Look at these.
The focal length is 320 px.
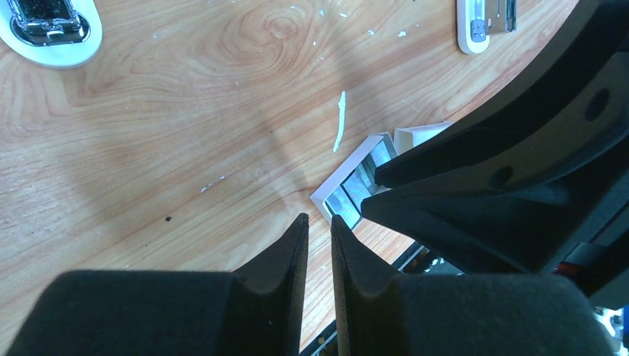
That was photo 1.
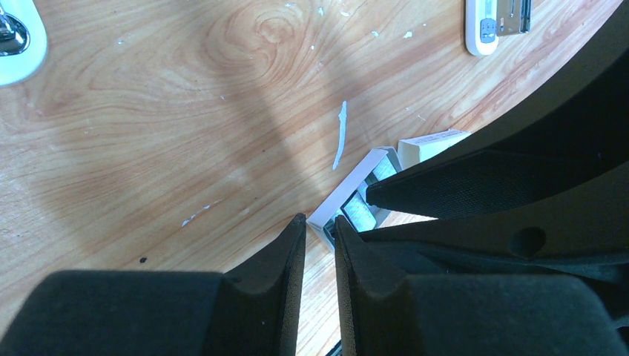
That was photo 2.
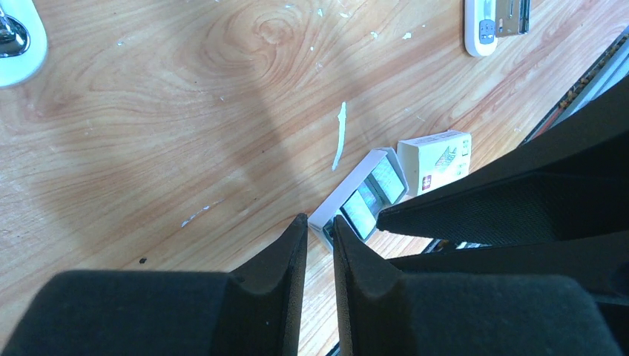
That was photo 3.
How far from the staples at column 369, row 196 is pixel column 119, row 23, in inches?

about 4.8 inches

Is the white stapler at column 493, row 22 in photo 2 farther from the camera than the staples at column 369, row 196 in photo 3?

yes

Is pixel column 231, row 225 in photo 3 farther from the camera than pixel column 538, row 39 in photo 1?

no

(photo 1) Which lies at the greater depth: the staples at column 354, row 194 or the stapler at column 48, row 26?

the staples

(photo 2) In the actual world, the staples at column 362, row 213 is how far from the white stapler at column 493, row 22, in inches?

about 5.9 inches

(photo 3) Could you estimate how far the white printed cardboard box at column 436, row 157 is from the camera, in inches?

about 7.3 inches

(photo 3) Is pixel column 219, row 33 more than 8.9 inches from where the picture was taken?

no

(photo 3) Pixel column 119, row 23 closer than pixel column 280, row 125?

yes

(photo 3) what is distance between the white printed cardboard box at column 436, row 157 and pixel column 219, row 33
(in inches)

about 5.2 inches

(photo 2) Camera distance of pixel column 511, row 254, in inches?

about 3.3 inches

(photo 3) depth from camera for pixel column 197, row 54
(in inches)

about 4.5 inches

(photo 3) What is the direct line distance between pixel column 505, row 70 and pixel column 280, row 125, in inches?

about 8.2 inches

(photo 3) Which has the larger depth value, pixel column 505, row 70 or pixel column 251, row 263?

pixel column 505, row 70

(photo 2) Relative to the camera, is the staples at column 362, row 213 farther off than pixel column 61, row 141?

yes

